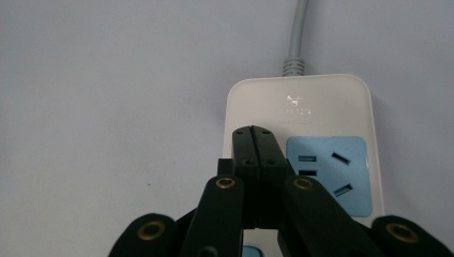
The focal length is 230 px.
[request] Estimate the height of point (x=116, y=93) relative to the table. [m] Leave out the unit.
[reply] 0.00
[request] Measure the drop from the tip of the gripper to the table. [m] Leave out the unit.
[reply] 0.03
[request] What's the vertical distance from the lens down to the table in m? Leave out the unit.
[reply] 0.14
